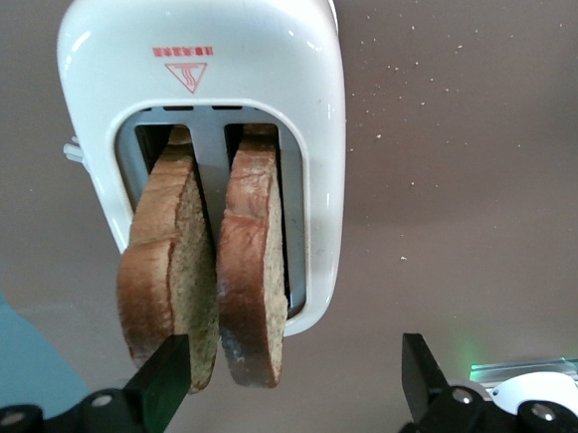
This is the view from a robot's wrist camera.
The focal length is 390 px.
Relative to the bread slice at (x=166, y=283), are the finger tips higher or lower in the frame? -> lower
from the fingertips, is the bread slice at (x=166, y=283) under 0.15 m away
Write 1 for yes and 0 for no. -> 1
